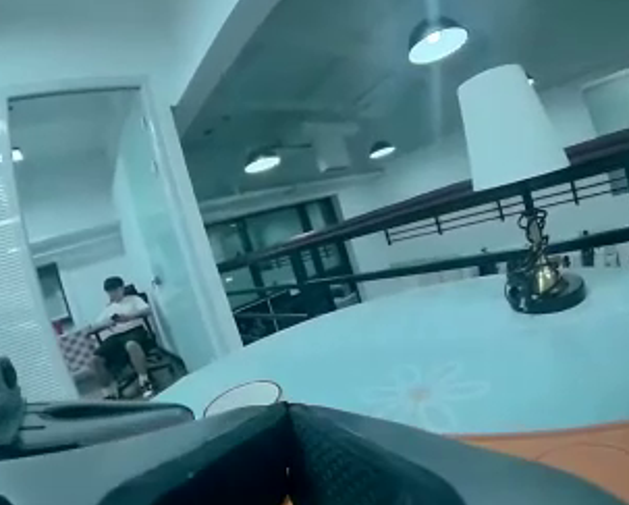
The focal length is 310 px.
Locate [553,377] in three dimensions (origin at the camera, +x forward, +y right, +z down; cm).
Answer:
(28.0, 25.6, 13.1)

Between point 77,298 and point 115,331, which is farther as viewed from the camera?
point 77,298

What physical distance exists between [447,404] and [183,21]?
2388mm

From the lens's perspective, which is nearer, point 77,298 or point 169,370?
point 169,370

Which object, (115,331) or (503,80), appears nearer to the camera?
(503,80)

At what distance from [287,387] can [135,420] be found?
1.175 ft

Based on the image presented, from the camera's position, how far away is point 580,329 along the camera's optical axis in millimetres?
340

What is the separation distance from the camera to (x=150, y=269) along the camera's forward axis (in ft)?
8.444

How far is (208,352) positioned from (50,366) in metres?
0.982

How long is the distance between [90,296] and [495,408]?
451.9cm

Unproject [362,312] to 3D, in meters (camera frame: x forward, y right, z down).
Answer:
(0.743, 0.115, 0.144)

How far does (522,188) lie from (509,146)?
8.5 centimetres

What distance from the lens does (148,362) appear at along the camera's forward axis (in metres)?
2.735

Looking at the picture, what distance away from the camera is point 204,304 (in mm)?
1897

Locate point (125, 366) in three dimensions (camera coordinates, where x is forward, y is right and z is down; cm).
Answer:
(264.6, -182.9, 112.0)

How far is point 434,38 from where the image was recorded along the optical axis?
2.064 metres

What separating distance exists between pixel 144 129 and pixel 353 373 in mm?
2145

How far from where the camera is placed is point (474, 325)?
1.541ft

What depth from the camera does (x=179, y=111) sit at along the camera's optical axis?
6.592ft

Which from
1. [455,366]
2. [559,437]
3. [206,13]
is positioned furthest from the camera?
[206,13]

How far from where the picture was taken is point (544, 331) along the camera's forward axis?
372mm

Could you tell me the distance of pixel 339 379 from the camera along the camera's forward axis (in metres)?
0.451

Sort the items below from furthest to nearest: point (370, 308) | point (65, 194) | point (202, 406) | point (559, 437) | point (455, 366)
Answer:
point (65, 194) > point (370, 308) > point (202, 406) > point (455, 366) > point (559, 437)
